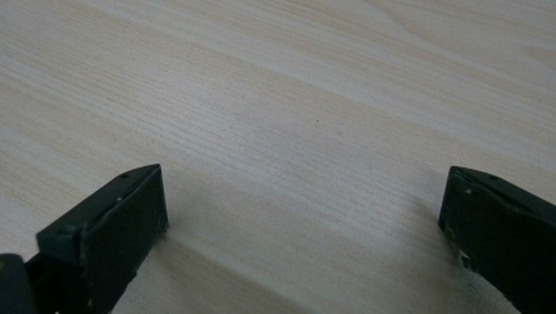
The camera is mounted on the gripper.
How far does the surface at (x=458, y=81) sit from the surface at (x=252, y=281) (millimeters)? Answer: 123 mm
Tell me: the surface at (x=47, y=147) or the surface at (x=341, y=300), which is nearer the camera? Answer: the surface at (x=341, y=300)
The surface at (x=481, y=77) is how far from the camera (millimeters)? Answer: 130 mm
Find the depth of the surface at (x=458, y=81). [millimeters] Answer: 129 mm
Is the surface at (x=261, y=97) farther from the camera than the surface at (x=252, y=281)? True or false? Answer: true
what depth is the surface at (x=99, y=38) at
[millimeters] Answer: 140 mm
need distance the surface at (x=481, y=77) to the surface at (x=341, y=300)
[millimeters] Answer: 117 mm
